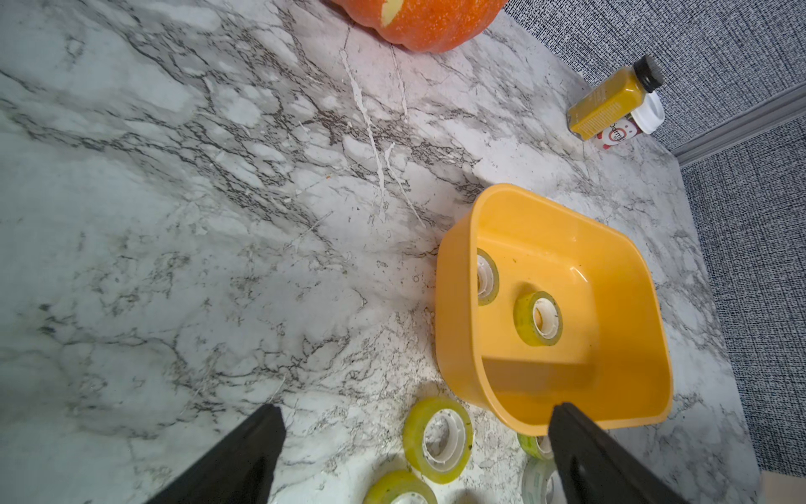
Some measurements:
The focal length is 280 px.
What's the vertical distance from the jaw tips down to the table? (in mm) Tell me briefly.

The tips are 99 mm up.

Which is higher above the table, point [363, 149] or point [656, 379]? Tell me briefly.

It's point [656, 379].

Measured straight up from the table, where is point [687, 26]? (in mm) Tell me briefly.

Its height is 113 mm.

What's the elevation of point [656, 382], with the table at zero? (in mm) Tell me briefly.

Its height is 54 mm.

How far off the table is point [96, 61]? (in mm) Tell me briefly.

Its height is 0 mm.

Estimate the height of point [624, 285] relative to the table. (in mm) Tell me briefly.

It's 41 mm up.

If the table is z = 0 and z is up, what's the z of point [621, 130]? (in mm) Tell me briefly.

Its height is 38 mm.

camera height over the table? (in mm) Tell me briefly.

It's 192 mm up.

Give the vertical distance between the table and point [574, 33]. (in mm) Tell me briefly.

It's 22 mm up.

